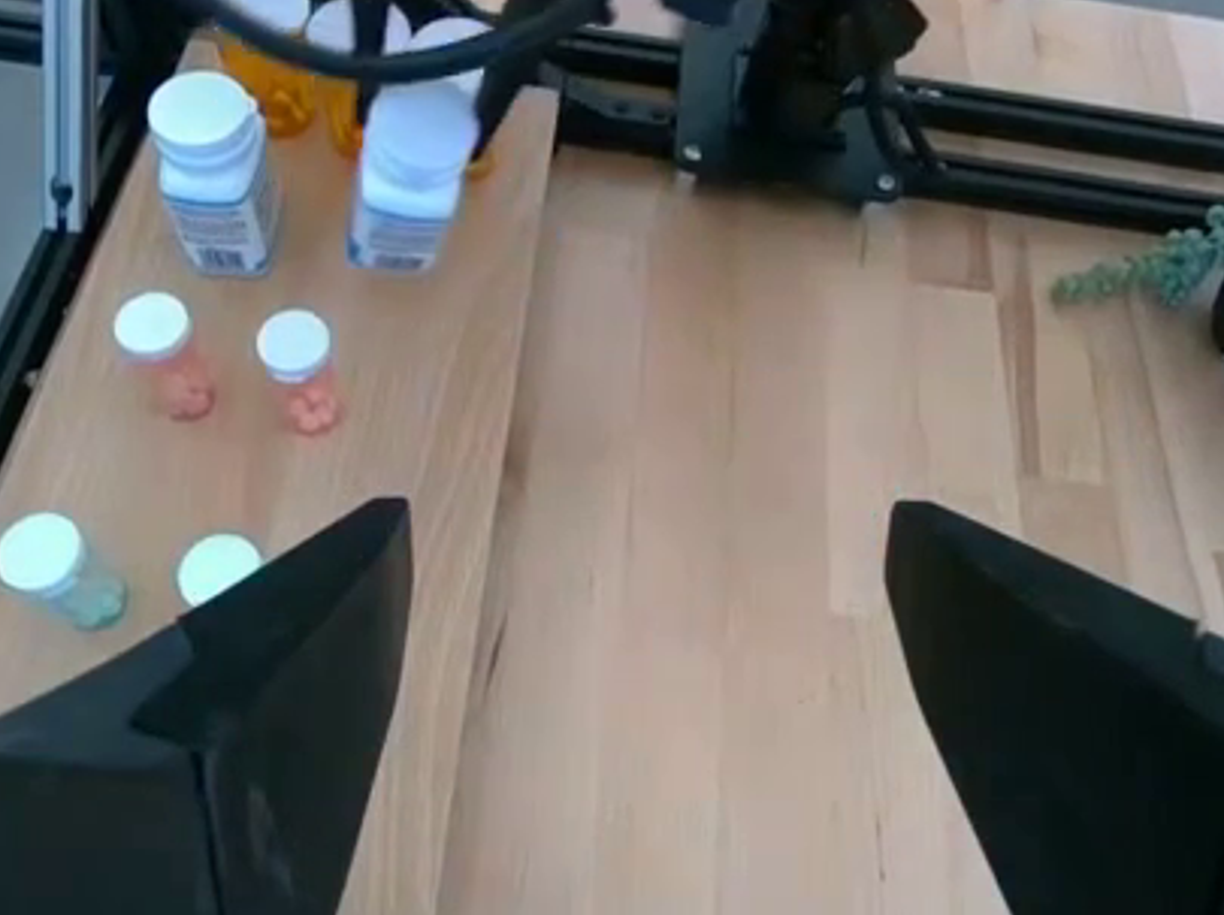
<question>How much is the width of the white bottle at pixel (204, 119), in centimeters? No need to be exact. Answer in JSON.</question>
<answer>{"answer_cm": 4}</answer>
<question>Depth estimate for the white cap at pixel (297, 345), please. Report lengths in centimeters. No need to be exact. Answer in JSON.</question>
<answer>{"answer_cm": 36}</answer>
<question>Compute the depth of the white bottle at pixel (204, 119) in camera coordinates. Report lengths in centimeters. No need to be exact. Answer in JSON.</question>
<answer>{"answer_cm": 37}</answer>
